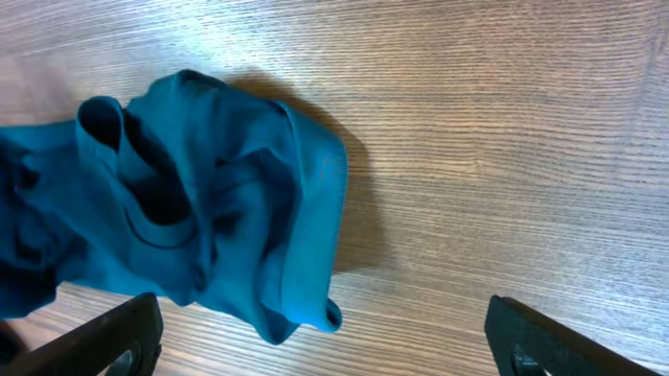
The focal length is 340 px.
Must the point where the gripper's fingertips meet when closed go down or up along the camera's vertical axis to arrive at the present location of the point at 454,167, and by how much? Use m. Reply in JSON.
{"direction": "up", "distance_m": 0.047}

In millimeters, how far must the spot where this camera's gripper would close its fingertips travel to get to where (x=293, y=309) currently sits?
133

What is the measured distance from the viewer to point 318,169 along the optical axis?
211 millimetres

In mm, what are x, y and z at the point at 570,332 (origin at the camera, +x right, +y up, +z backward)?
(50, -31, -70)

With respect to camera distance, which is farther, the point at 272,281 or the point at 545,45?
the point at 272,281

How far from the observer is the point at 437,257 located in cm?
24.5

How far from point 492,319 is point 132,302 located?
3.73 inches

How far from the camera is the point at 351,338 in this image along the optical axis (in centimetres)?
29.6

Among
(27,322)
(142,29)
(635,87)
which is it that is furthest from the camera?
(27,322)

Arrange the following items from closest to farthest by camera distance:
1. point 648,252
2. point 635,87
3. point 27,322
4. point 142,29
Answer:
point 635,87 → point 648,252 → point 142,29 → point 27,322

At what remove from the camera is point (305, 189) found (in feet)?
0.700

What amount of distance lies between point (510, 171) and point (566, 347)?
165 mm

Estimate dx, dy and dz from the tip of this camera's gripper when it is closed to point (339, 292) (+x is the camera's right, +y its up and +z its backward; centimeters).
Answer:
(0.7, -5.4, -18.8)

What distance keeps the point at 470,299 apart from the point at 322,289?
0.376 ft

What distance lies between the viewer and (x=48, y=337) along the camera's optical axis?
0.471 m

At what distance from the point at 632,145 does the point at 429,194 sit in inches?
4.49

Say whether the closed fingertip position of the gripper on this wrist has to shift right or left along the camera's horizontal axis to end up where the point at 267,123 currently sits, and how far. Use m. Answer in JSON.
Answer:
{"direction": "left", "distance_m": 0.042}

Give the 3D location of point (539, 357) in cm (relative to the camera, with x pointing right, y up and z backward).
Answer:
(4.6, -3.8, -7.4)

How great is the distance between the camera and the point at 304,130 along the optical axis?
21.1cm

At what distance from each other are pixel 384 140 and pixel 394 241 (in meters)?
0.076

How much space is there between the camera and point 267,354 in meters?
0.338

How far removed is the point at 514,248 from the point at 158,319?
0.706 ft

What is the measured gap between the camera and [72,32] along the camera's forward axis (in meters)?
0.284

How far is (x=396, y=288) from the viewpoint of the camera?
0.265m

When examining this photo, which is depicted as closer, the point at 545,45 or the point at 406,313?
the point at 545,45

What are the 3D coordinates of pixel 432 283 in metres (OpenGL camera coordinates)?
(0.075, -0.073, -0.253)
